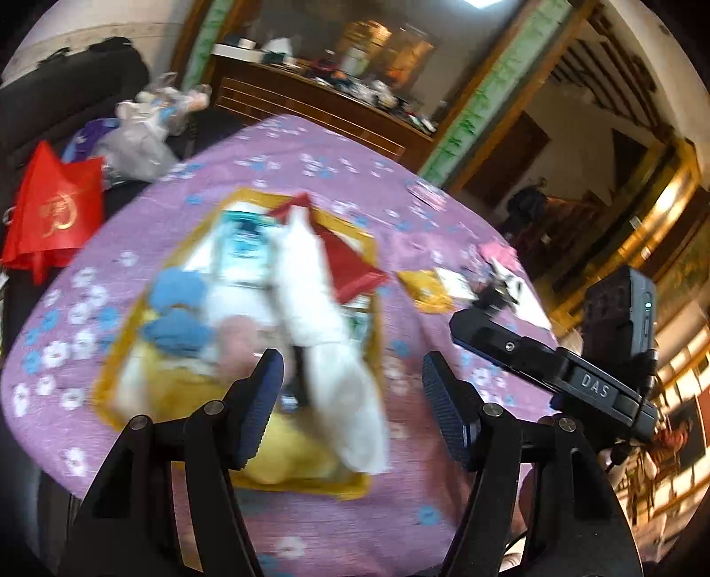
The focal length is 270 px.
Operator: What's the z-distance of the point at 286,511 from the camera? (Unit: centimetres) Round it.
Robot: approx. 14 centimetres
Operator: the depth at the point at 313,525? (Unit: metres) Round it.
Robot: approx. 0.14 metres
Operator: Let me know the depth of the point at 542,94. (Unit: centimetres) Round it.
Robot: approx. 275 centimetres
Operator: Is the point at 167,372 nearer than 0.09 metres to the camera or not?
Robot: nope
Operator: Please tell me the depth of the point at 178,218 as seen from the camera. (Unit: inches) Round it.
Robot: approx. 10 inches
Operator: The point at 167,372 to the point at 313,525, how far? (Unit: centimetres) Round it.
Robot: approx. 14 centimetres
